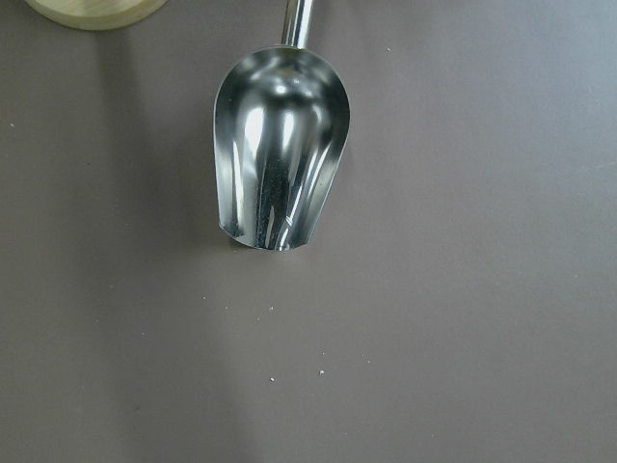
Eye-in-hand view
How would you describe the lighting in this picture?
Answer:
Fairly dim, with soft shadows
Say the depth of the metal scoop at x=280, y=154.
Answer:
The metal scoop at x=280, y=154 appears at a camera distance of 32.9 cm.
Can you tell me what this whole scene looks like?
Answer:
A shiny metal scoop lies on a plain grey-brown surface, with its open end facing the bottom of the picture. Part of a pale, round, wood-like object shows at the top left. A few tiny light specks are scattered over the otherwise empty surface.
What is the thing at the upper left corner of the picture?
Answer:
It is part of a pale yellowish, round object that looks like wood, cut off by the edge of the picture.
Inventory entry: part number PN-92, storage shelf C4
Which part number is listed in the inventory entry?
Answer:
PN-92
